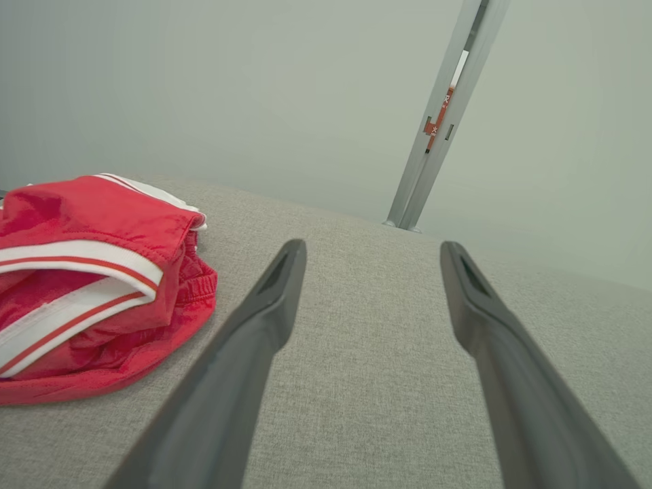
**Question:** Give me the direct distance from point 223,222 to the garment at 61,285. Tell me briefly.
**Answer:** About 212mm apart.

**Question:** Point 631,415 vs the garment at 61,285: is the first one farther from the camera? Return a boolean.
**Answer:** true

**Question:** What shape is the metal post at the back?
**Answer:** It is long, straight and narrow, with a slot running along it.

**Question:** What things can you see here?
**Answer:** Red and white garment, grey fabric surface, metal post, gripper fingers

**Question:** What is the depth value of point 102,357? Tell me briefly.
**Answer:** Estimated at 220mm.

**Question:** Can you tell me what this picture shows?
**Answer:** A gripper's two dark fingers reach over a grey fabric surface with a crumpled red garment with white stripes on the left and a metal post standing against a pale background.

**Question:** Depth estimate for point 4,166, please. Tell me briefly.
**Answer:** Depth: 819mm.

